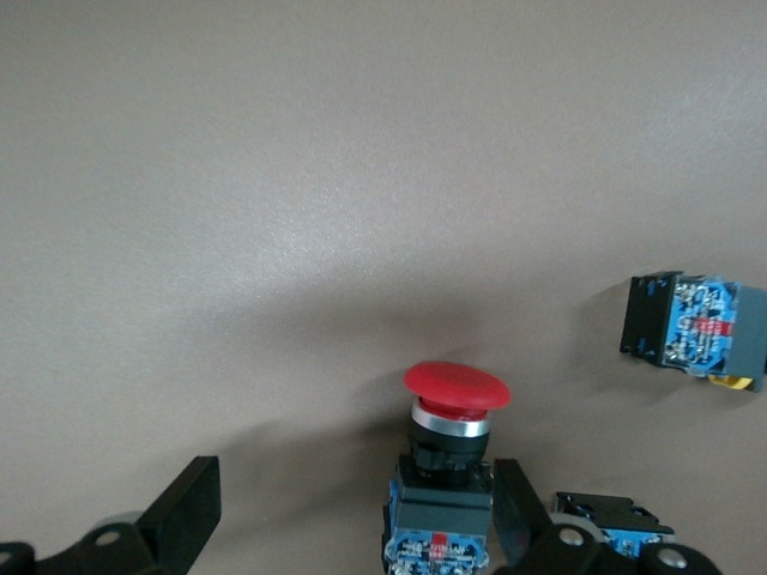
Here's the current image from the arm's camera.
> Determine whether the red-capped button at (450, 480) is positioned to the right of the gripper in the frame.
Yes.
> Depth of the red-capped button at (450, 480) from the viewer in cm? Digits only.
16.4
